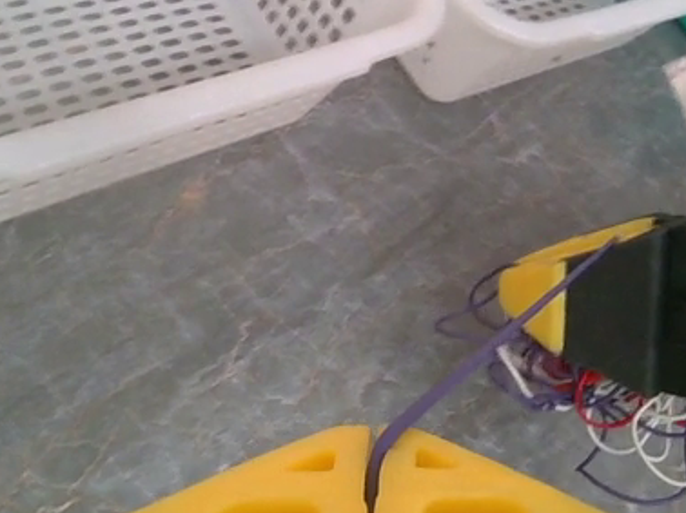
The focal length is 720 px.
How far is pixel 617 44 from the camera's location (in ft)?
1.586

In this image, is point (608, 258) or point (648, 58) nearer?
point (608, 258)

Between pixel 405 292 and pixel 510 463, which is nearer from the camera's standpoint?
pixel 510 463

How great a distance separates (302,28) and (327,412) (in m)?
0.199

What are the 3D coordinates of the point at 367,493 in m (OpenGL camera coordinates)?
(0.003, -0.024, -0.074)

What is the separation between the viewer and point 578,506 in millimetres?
72

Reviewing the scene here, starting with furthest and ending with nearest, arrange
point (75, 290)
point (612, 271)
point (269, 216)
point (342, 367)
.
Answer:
1. point (269, 216)
2. point (342, 367)
3. point (75, 290)
4. point (612, 271)

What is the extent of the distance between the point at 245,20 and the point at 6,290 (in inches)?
7.68

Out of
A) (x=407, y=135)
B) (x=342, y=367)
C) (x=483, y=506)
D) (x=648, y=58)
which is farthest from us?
(x=648, y=58)

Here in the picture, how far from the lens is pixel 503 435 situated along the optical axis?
0.342 metres

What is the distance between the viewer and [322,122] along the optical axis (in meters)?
0.394

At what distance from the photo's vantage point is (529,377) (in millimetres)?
344

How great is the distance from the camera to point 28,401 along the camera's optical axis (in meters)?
0.287

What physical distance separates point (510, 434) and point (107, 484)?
0.180 metres

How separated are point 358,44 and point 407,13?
1.80 inches

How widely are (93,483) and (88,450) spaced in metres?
0.013

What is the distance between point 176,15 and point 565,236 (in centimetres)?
25.3

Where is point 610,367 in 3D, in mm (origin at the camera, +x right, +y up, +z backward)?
(96, -39, -257)

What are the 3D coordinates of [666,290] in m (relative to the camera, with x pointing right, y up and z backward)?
(0.113, -0.012, -0.247)

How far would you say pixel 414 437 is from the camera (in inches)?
3.49

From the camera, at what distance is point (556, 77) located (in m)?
0.471

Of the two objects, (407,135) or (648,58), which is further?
(648,58)

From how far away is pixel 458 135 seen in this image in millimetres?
420
